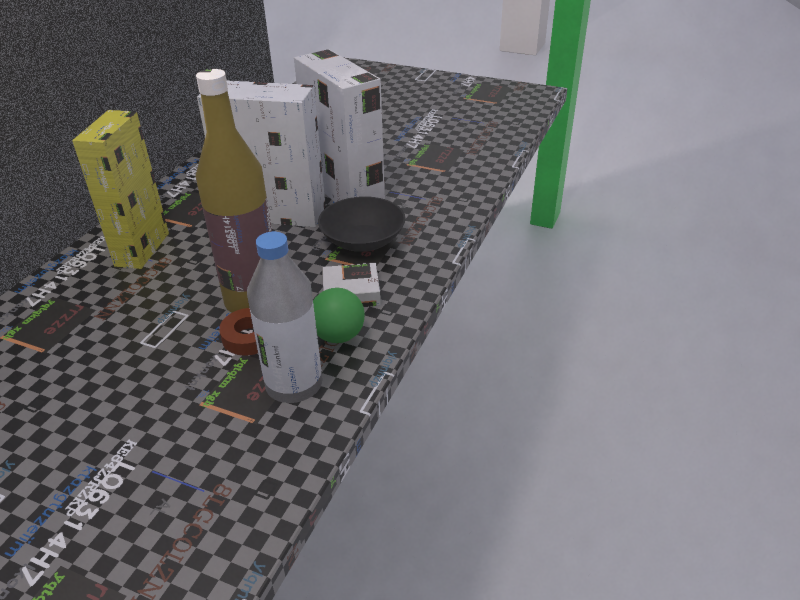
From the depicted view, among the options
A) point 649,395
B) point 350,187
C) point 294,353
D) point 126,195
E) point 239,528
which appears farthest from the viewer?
point 649,395

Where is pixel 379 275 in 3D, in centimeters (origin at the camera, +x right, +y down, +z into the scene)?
(-2.8, -3.3, 96.8)

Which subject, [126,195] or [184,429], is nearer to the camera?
[184,429]

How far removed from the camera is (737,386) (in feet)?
5.662

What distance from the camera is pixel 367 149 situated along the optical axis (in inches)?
40.73

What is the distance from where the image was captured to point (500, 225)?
7.556 feet

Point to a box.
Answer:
[355,281]

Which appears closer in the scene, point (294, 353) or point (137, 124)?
point (294, 353)

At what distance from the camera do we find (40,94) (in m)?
1.134

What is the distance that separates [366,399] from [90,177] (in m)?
0.461

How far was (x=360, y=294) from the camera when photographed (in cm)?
90.1

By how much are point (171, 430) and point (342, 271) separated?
302mm

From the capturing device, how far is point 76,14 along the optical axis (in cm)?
116.2

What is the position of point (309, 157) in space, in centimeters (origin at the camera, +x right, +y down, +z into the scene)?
(-12.8, -20.1, 100.0)

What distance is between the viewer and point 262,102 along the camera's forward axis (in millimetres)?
951

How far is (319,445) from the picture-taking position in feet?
2.426

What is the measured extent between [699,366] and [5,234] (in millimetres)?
1552

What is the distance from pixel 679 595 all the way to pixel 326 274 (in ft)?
3.047
